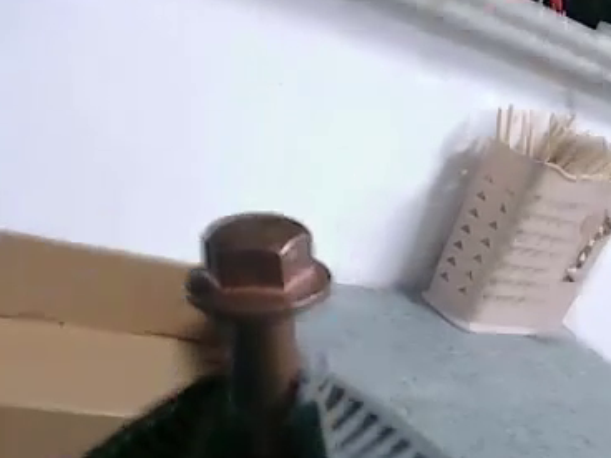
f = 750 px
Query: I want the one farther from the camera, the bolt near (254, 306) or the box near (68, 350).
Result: the box
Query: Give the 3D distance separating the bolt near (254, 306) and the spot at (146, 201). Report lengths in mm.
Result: 404 millimetres
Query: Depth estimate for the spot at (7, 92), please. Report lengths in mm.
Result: 426 millimetres
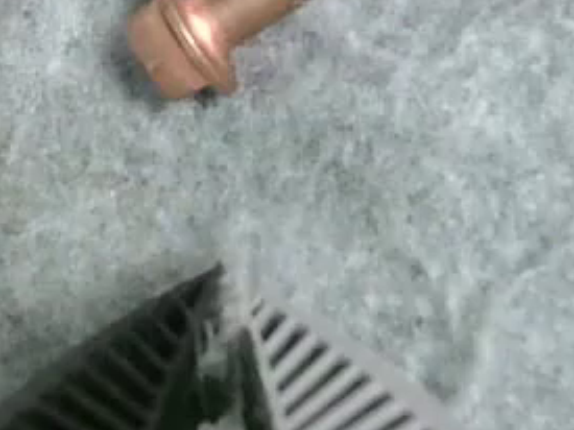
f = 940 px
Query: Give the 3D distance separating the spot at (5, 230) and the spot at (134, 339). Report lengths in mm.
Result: 41 millimetres
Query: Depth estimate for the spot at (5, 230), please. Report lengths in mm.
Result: 143 millimetres
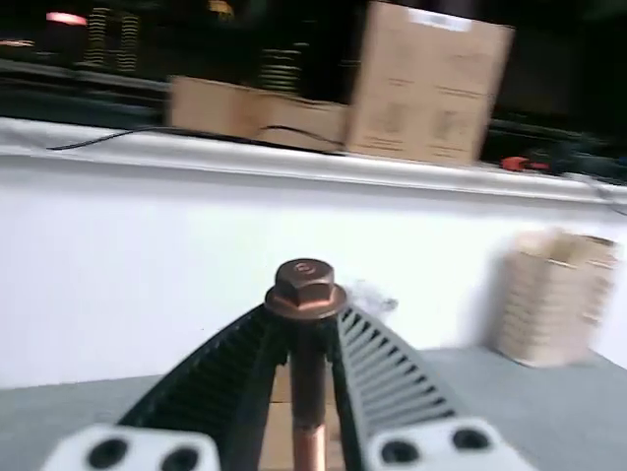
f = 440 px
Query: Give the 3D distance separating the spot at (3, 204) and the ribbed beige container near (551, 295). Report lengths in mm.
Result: 632 millimetres
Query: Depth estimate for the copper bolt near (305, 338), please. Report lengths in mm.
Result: 117 millimetres
